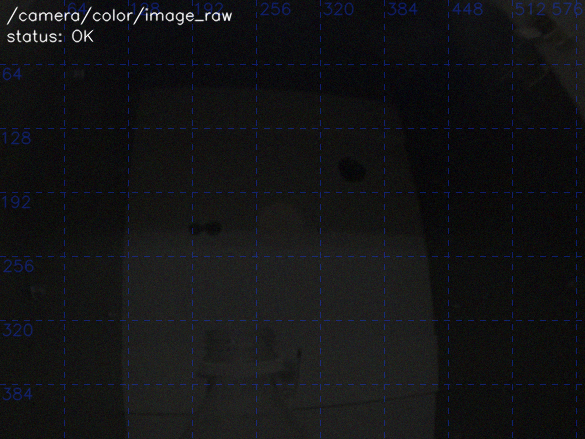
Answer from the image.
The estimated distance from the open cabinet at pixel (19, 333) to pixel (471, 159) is 43 centimeters.
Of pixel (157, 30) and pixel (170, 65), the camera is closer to pixel (157, 30).
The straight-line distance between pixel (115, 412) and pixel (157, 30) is 44 centimeters.
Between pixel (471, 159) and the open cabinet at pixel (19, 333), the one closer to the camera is the open cabinet at pixel (19, 333).
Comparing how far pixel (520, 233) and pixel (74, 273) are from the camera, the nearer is pixel (74, 273).
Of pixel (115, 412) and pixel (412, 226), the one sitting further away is pixel (412, 226).
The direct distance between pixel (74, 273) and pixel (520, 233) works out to 37 centimeters.
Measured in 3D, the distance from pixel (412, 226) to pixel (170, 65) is 38 centimeters.
